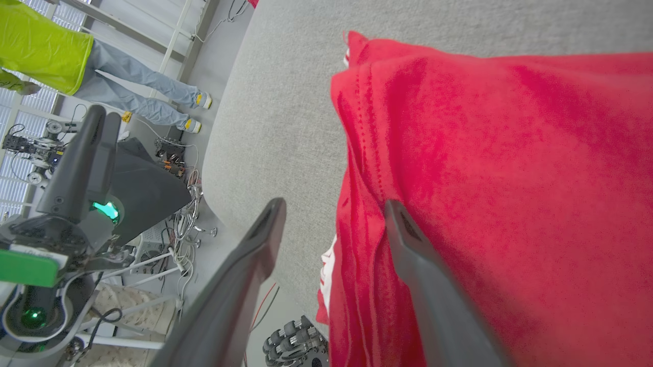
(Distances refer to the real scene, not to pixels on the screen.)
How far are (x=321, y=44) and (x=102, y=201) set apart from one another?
224 mm

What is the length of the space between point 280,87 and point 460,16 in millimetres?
181

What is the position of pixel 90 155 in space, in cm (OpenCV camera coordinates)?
(-17.7, -2.1, 18.1)

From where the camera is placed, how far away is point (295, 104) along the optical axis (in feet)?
0.775

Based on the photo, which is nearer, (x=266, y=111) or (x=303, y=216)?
(x=303, y=216)

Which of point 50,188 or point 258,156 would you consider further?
point 258,156

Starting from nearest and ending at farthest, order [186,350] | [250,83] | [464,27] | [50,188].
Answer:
[186,350] < [464,27] < [50,188] < [250,83]

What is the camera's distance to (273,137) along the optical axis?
0.847ft

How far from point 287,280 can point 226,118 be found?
0.866 feet

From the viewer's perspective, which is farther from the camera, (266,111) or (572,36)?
(266,111)

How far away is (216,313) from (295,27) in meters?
0.290

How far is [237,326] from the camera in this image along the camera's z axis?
6.1cm

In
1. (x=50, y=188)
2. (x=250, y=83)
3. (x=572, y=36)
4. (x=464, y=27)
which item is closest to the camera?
(x=572, y=36)

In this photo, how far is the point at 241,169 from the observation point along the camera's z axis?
12.00 inches

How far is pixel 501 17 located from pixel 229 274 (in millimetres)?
160

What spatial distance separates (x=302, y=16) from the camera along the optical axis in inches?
10.35

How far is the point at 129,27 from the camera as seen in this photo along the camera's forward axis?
198.4 cm

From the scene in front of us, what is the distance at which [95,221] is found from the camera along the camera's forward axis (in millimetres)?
191

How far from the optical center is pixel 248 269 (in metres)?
0.072

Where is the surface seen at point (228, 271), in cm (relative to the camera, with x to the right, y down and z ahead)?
(-2.7, 2.5, 6.9)

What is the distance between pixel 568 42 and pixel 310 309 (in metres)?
0.209

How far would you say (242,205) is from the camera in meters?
0.292

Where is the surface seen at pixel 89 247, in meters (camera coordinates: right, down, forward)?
(-0.182, 0.050, 0.185)
